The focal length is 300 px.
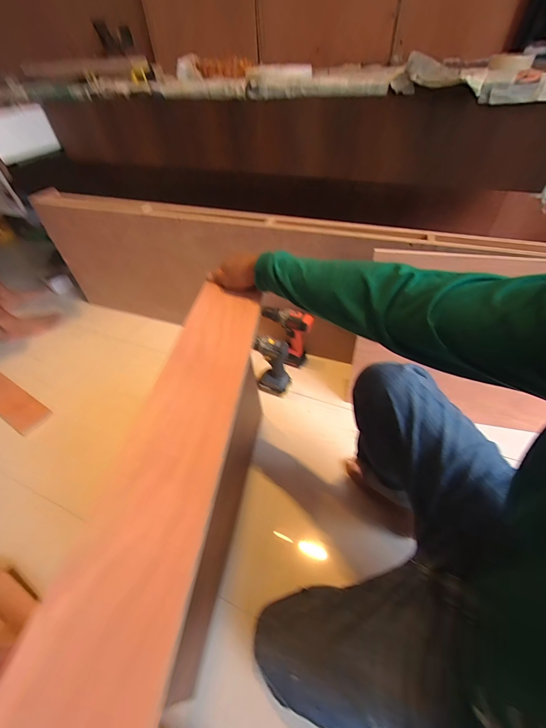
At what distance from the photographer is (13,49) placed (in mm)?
1414

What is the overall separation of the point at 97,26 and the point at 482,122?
5.228ft

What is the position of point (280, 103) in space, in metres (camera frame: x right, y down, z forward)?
(0.019, -0.673, 0.766)

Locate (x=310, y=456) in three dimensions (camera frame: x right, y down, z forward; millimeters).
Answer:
(111, 277, 885)

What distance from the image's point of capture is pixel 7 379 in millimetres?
1123

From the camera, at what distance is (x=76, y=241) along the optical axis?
3.905 feet

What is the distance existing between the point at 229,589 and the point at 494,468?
601 millimetres

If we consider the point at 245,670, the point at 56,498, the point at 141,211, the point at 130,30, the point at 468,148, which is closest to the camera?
the point at 245,670

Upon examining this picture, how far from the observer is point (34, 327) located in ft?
4.321

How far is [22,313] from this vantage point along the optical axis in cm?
142.9

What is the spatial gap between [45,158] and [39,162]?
1.05 inches

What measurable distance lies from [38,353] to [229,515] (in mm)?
1080

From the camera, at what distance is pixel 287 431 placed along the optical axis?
3.091ft

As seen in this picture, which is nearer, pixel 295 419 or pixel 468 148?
pixel 468 148

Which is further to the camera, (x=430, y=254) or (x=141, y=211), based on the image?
(x=141, y=211)

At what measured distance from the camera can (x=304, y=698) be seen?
1.457 ft

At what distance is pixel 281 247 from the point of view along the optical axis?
3.043 feet

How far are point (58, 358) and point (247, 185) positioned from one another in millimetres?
1024

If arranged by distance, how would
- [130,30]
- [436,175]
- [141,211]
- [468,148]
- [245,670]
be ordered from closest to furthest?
[245,670], [468,148], [436,175], [141,211], [130,30]

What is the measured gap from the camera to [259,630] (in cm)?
53.6

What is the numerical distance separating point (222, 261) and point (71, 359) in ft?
2.475

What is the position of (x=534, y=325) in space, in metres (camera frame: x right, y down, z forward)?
(0.227, -0.033, 0.258)

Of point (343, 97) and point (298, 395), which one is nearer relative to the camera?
point (343, 97)
